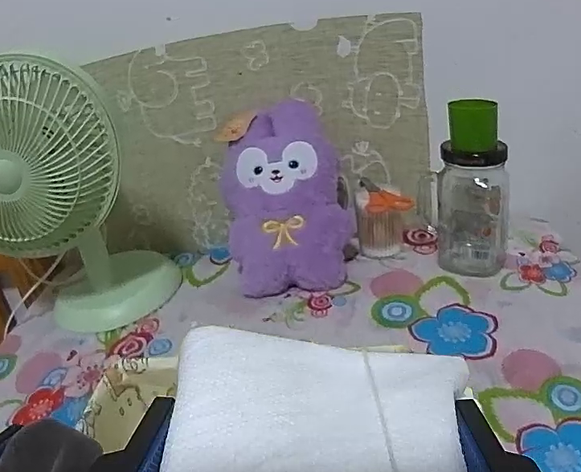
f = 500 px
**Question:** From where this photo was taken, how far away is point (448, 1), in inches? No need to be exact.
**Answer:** around 21 in

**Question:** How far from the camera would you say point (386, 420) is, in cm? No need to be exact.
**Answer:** around 10 cm

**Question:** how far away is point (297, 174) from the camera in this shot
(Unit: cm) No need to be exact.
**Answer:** around 54 cm

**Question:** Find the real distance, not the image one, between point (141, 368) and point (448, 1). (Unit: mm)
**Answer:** around 518 mm

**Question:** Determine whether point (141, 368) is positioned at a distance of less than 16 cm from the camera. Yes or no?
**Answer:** no

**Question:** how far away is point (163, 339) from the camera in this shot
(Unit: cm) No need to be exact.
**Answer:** around 50 cm

